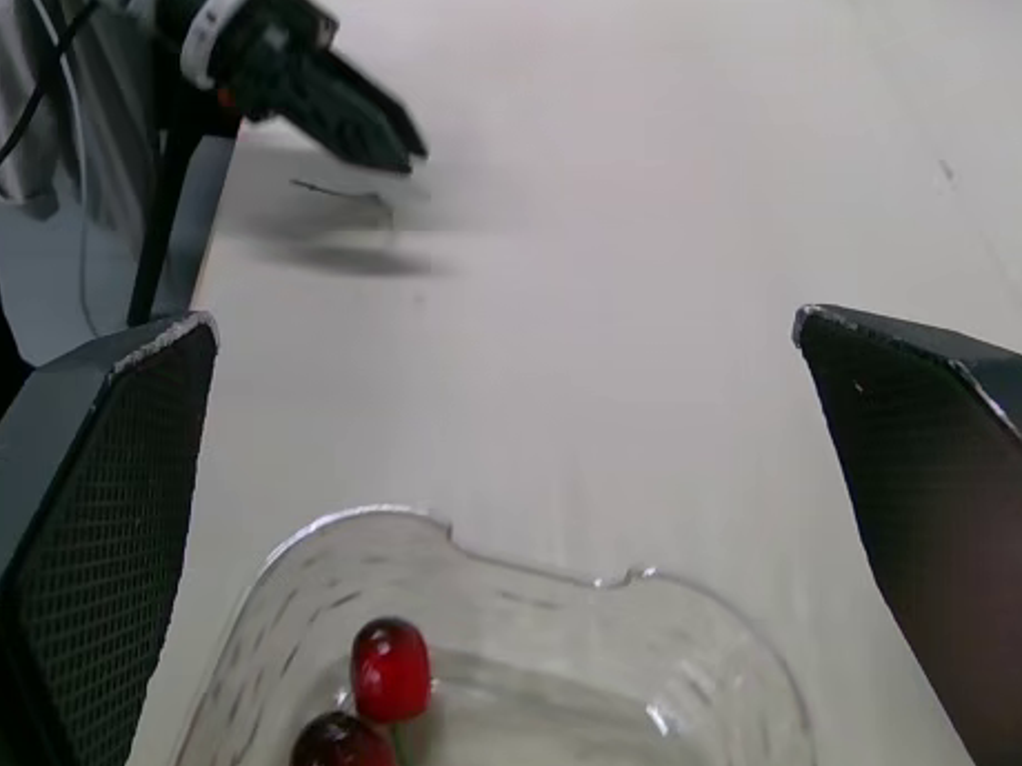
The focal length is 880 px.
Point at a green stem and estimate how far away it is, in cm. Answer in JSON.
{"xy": [398, 749], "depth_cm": 27.6}
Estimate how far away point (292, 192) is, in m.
0.451
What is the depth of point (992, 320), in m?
0.404
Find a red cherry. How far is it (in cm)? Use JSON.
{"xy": [389, 649], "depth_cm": 27.3}
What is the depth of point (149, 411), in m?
0.080
